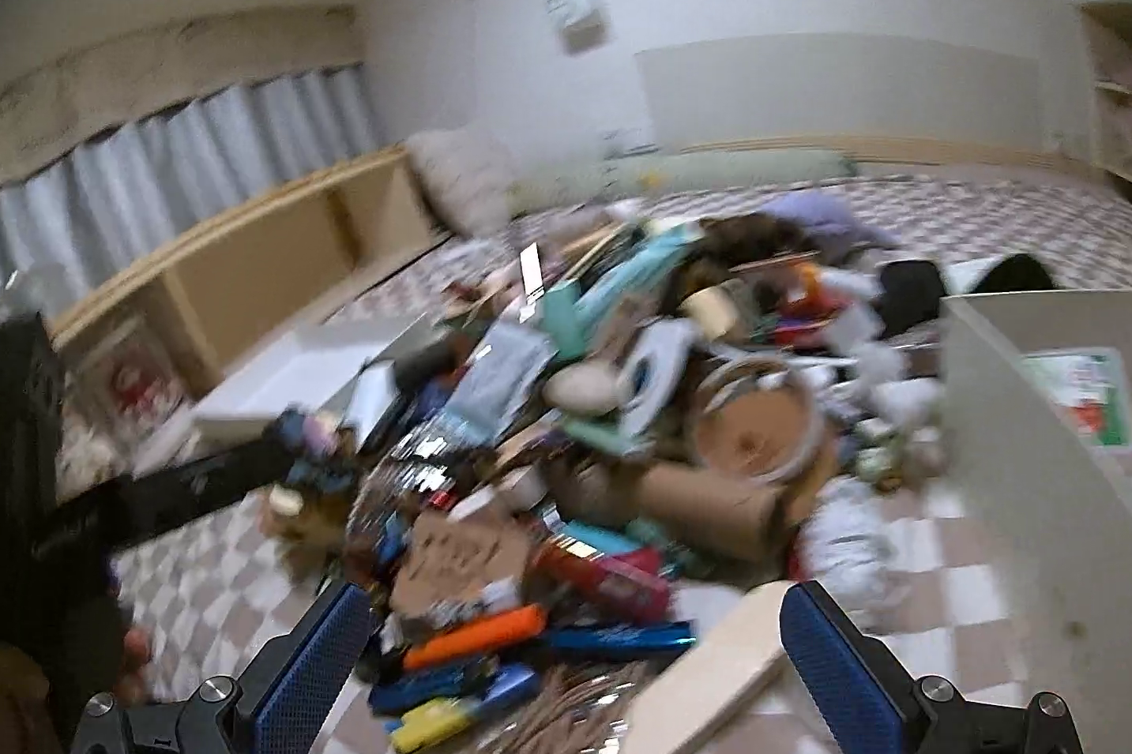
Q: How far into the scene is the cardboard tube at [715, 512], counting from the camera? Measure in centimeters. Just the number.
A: 25
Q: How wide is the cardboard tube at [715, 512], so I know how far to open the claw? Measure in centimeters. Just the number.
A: 4
